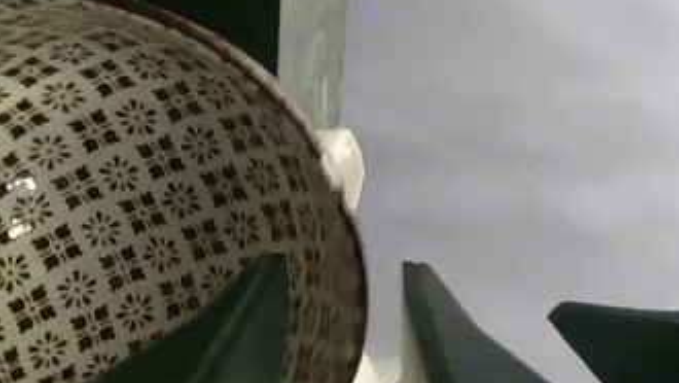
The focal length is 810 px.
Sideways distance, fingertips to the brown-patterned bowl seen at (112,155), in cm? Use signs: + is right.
-5.4

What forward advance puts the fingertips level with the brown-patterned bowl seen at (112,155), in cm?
3.7

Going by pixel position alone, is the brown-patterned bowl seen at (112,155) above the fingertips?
yes

